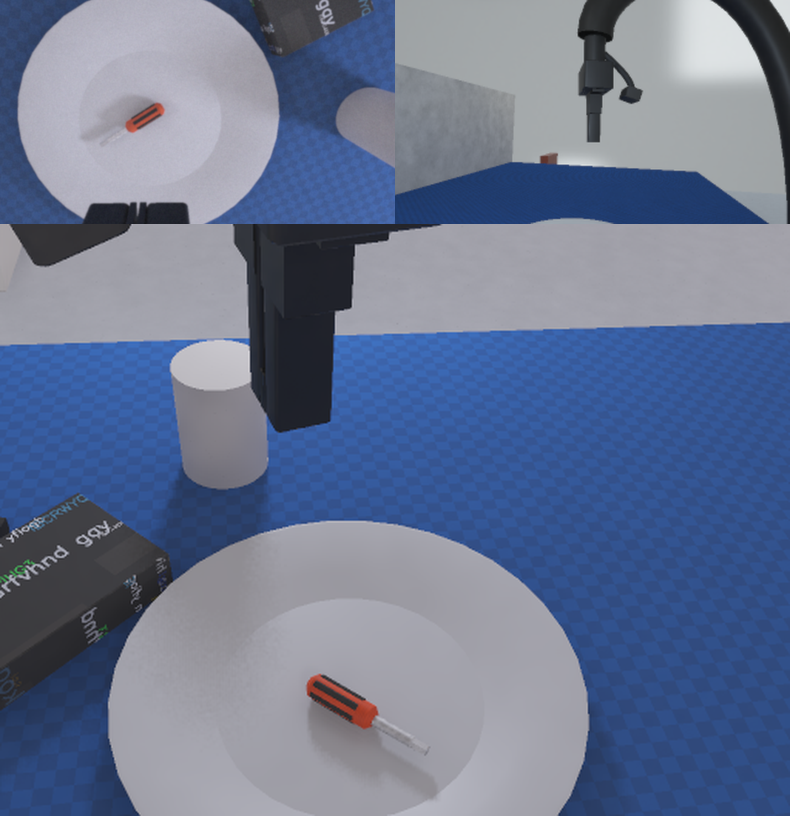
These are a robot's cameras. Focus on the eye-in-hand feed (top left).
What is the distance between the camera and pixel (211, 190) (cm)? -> 32.9 centimetres.
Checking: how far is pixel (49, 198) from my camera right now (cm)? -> 32.0 centimetres.
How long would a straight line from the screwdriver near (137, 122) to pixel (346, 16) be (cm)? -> 21.5 centimetres.
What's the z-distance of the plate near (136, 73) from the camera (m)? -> 0.288 metres.
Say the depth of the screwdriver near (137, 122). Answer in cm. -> 28.8 centimetres.
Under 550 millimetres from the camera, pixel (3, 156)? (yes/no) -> Yes.
